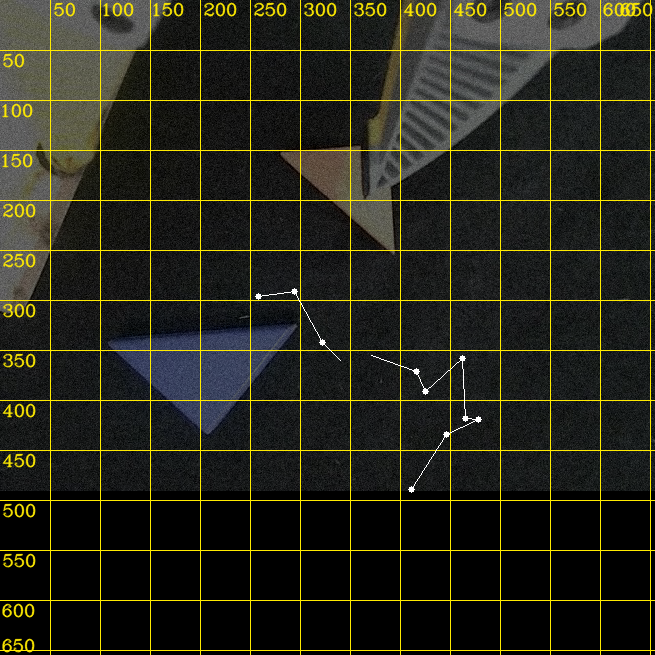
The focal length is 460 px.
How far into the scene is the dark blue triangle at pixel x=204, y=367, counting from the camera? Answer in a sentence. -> The range from the camera to the dark blue triangle at pixel x=204, y=367 is 14.5 cm.
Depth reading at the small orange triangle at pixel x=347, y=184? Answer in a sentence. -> The z-distance from the camera to the small orange triangle at pixel x=347, y=184 is 14.6 cm.
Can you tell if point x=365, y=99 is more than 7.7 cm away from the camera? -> Yep.
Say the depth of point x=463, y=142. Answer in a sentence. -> Seen from the camera, point x=463, y=142 lies at a depth of 14.7 cm.
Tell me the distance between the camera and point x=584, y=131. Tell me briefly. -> The distance between the lens and point x=584, y=131 is 14.4 cm.
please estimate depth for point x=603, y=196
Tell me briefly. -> The camera's distance to point x=603, y=196 comes out to 14.3 cm.
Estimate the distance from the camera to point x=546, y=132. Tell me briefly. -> Looking through the camera, point x=546, y=132 is about 14.5 cm away.
